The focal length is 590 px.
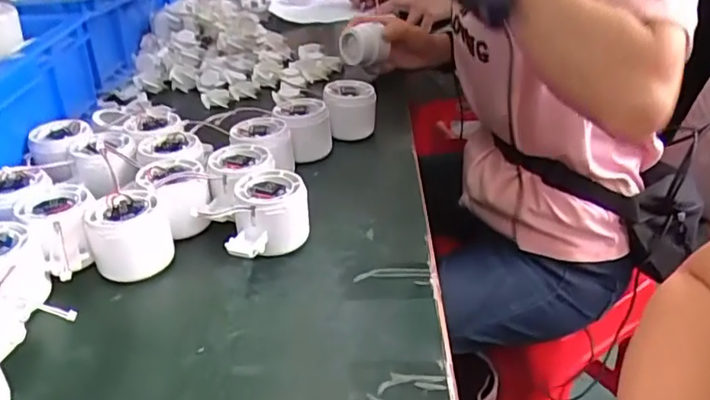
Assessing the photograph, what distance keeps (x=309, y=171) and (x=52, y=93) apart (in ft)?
0.901

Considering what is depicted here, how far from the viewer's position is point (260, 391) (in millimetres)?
352

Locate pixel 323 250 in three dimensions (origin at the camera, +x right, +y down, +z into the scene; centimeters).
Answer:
(-2.6, 4.1, 48.0)

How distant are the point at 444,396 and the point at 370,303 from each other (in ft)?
0.299

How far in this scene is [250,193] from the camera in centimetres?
46.2

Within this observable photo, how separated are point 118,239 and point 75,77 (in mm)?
316

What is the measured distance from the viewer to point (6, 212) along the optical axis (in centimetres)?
45.8

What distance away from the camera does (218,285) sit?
0.447 meters

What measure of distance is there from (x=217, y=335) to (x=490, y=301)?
0.413m

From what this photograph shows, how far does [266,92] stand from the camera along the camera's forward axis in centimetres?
77.5

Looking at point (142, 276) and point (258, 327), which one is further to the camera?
point (142, 276)

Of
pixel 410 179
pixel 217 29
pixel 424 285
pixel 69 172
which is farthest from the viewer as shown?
pixel 217 29

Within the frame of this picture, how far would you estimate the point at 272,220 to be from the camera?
450 millimetres

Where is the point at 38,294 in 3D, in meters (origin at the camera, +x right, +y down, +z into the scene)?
(-0.217, 0.065, 0.407)

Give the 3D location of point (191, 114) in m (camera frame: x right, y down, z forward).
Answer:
(-0.205, -0.108, 0.743)

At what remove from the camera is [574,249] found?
74.9 centimetres

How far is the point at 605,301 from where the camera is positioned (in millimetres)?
773

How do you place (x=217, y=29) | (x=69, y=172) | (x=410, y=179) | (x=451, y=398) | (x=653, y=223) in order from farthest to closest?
(x=217, y=29) > (x=653, y=223) > (x=410, y=179) > (x=69, y=172) > (x=451, y=398)

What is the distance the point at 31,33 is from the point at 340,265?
1.453ft

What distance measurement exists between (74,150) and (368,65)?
0.402 metres

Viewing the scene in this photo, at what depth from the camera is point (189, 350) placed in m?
0.389

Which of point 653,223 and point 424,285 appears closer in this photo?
point 424,285
